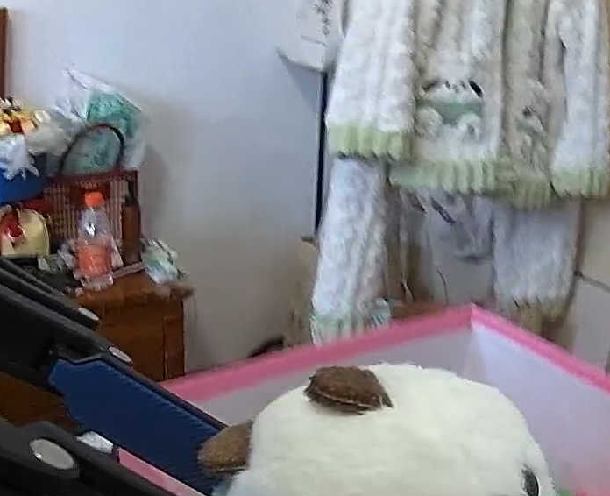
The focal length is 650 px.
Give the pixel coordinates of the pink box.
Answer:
(601, 425)

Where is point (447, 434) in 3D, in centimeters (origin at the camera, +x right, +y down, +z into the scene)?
(2.7, 3.5, 11.7)

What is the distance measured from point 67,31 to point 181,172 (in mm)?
448

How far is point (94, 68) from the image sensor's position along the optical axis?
138.9cm

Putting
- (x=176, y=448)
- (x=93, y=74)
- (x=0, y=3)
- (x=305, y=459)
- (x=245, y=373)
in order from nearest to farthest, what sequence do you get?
(x=305, y=459)
(x=176, y=448)
(x=245, y=373)
(x=0, y=3)
(x=93, y=74)

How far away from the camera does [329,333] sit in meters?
1.188

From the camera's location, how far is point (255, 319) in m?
1.781

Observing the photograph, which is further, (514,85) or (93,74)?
(93,74)

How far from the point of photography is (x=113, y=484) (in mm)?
94

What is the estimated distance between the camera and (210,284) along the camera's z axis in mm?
1686

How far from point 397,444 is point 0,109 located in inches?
49.91

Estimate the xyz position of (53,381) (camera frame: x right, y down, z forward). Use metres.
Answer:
(-0.063, 0.031, 0.153)

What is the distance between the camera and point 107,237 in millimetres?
1201

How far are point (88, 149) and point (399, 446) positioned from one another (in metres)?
1.322

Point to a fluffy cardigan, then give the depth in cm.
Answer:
[470,39], 104.3 cm

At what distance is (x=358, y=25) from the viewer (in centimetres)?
102.0

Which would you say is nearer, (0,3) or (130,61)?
(0,3)

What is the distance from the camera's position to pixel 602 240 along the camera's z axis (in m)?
1.299

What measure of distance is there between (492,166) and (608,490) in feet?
2.557
